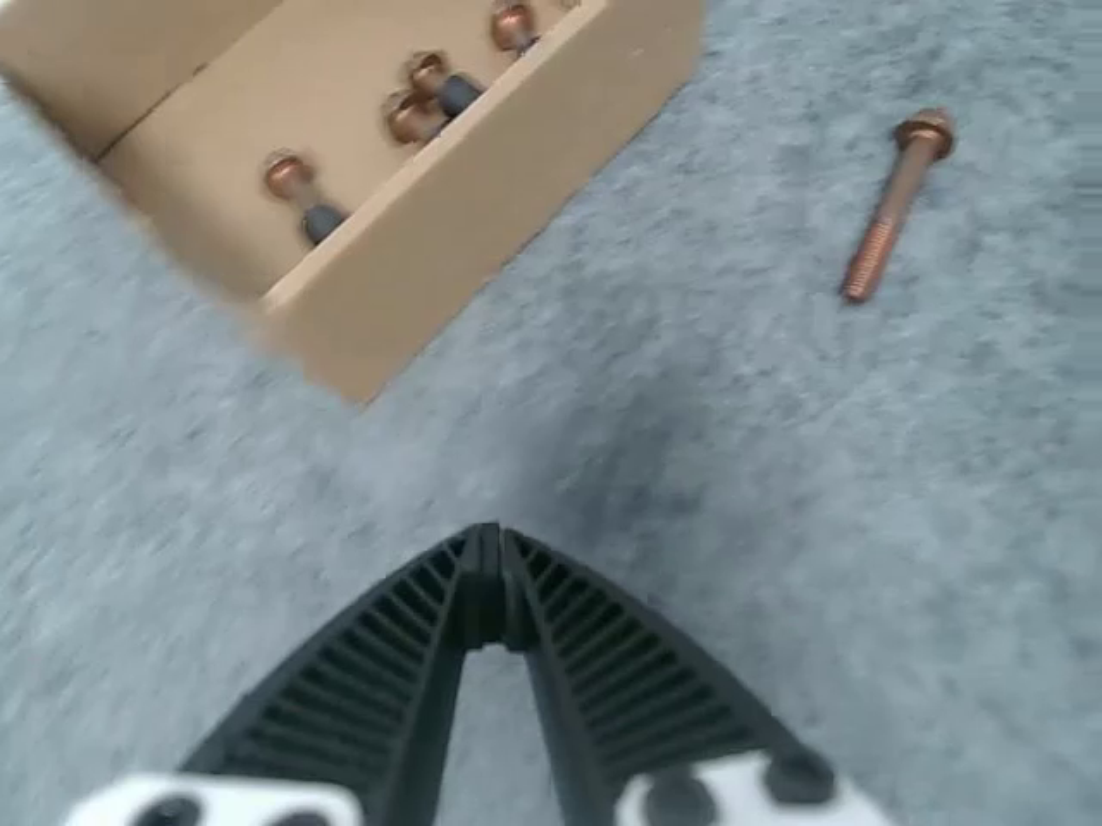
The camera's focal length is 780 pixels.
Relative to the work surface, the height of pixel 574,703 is 138 mm.
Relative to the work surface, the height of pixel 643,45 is 40 mm.
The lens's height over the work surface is 234 mm.
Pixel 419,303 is 21 mm above the work surface.
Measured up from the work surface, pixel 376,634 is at 131 mm.
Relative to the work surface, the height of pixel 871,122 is 0 mm.
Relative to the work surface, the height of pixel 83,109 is 21 mm.
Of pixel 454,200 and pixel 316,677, pixel 454,200 is lower.
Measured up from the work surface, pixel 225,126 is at 0 mm.
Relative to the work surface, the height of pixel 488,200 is 37 mm.
